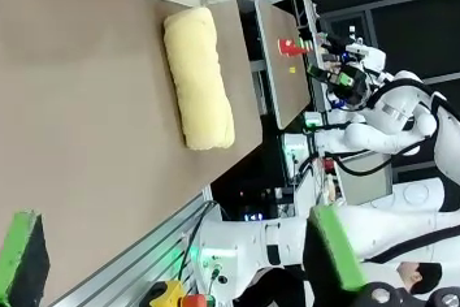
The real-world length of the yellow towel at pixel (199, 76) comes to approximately 20.9 centimeters.
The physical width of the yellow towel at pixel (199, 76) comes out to 7.2 centimeters.
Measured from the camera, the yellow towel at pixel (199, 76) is 68.9 centimeters away.
